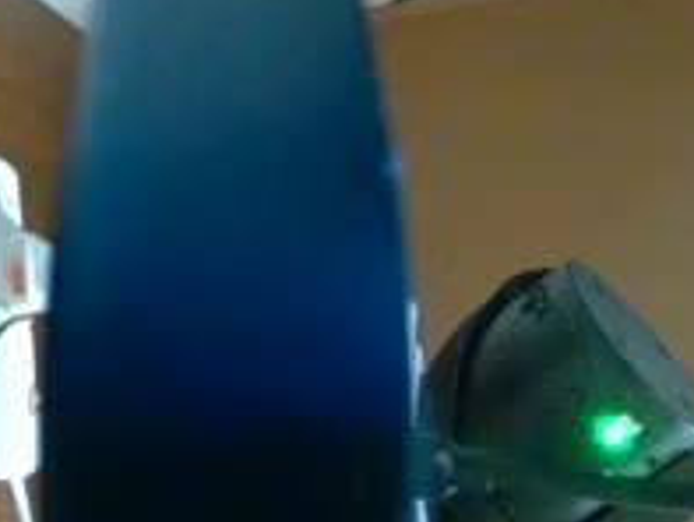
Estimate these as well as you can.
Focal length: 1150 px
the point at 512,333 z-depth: 31.4 cm
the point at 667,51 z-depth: 109.2 cm
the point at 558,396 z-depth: 30.6 cm
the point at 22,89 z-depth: 88.3 cm
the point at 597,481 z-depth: 30.6 cm
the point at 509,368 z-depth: 31.2 cm
